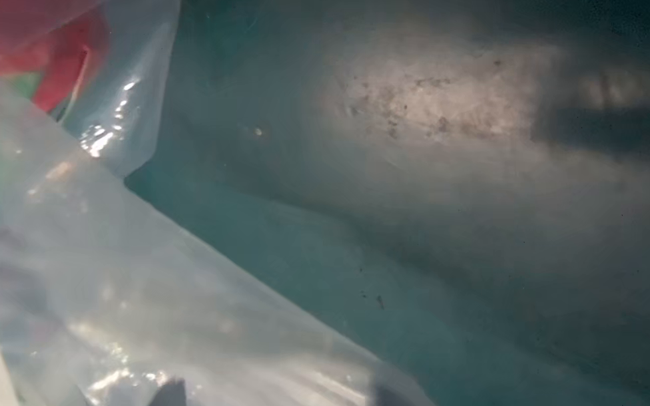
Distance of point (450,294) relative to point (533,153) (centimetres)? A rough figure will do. About 6 centimetres.
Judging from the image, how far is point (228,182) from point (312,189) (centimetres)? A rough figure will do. About 5 centimetres.
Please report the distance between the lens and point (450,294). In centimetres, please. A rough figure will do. About 17 centimetres.
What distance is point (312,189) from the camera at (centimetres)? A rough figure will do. About 18 centimetres.
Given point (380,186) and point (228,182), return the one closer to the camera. Point (380,186).
